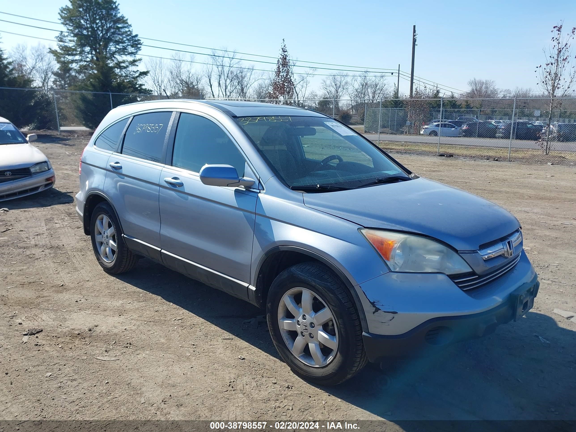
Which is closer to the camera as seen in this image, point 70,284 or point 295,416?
point 295,416

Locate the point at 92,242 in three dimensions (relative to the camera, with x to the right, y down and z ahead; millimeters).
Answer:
(-2276, 314, 5320)

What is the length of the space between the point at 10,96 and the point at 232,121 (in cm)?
2679

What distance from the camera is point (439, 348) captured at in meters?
2.75

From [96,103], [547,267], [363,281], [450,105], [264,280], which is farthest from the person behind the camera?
[450,105]

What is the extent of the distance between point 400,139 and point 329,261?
2137cm

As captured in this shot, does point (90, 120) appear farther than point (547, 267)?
Yes

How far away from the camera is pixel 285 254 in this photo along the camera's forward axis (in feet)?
10.6

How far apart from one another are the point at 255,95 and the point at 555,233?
51.7 metres

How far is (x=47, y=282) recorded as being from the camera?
4945 millimetres

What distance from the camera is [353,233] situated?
2.84 meters

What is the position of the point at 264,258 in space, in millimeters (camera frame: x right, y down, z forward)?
(-168, 307, 3281)

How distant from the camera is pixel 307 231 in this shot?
303 cm

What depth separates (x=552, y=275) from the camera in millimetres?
5055

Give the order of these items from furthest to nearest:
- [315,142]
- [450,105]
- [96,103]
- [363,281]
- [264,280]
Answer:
[450,105], [96,103], [315,142], [264,280], [363,281]

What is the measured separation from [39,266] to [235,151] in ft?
10.8

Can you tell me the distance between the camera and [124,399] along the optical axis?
2.98 metres

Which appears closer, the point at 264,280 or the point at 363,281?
the point at 363,281

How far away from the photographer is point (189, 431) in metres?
2.69

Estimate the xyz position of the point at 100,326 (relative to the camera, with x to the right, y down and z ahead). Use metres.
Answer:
(-1.64, 0.96, 3.99)

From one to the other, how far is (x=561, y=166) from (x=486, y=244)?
14.7 metres

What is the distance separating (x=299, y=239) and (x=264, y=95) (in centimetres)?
3557

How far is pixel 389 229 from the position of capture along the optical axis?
2.80m
